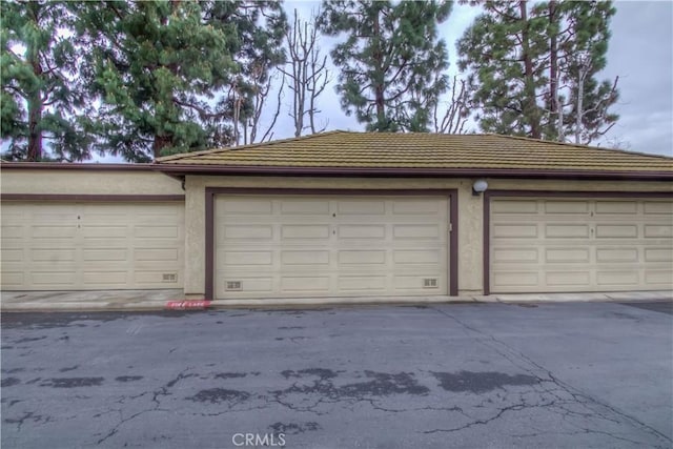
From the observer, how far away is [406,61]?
62.5ft

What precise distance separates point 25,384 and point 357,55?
19.1 meters

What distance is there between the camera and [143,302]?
7.69 metres

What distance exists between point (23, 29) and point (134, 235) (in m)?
9.63

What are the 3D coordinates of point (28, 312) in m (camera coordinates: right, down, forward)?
(-5.71, 1.64, 7.07)

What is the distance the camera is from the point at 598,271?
28.3 ft

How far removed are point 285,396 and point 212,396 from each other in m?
0.67

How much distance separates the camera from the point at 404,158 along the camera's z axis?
8570 millimetres

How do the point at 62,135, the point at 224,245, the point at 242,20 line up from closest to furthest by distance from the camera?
the point at 224,245
the point at 62,135
the point at 242,20

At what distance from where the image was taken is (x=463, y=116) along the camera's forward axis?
2152cm

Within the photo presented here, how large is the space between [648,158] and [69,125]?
18476mm

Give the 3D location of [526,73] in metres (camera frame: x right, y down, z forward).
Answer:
(9.04, -7.22, 18.14)

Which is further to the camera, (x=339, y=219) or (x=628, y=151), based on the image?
(x=628, y=151)

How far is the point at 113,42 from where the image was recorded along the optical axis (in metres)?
14.2

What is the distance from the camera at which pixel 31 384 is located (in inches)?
150

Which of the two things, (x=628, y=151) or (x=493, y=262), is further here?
(x=628, y=151)

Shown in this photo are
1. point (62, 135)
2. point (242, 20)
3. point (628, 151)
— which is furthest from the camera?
point (242, 20)

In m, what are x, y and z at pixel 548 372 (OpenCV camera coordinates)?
(2.28, 1.59, 4.09)

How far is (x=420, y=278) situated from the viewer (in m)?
8.35

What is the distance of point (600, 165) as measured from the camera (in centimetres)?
852

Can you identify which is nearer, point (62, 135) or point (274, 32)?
point (62, 135)

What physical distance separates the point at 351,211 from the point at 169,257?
15.2ft

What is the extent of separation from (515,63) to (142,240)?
18044mm
